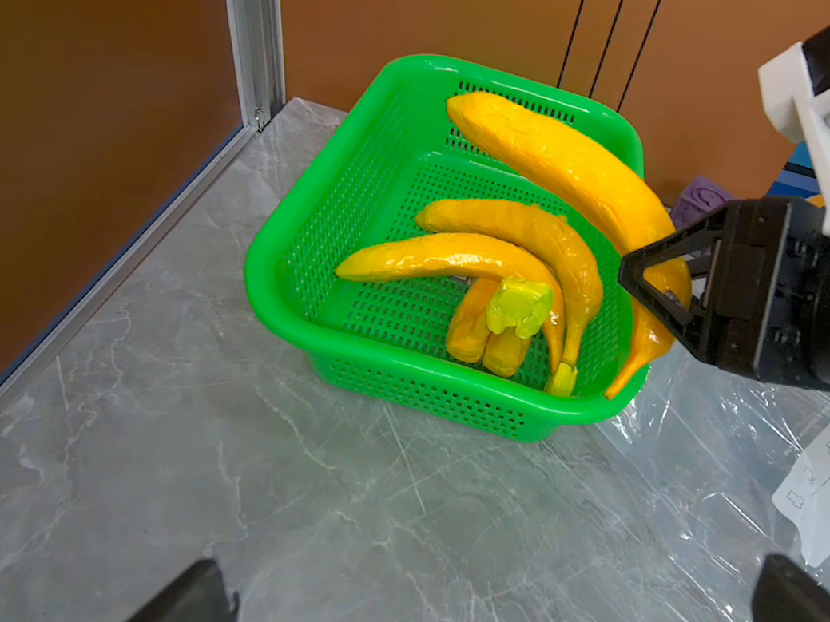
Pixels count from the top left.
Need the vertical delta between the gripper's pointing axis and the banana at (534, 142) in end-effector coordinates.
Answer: 1.8 cm up
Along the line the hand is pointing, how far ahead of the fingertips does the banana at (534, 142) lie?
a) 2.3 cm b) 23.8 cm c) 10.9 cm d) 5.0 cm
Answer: b
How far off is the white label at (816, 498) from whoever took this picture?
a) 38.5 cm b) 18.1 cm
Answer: a
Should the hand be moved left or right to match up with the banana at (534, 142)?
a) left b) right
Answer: b
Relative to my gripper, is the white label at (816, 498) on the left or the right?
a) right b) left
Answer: a
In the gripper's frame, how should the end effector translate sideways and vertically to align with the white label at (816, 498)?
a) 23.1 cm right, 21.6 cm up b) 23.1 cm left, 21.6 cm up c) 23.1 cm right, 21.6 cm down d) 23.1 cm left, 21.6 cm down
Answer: c
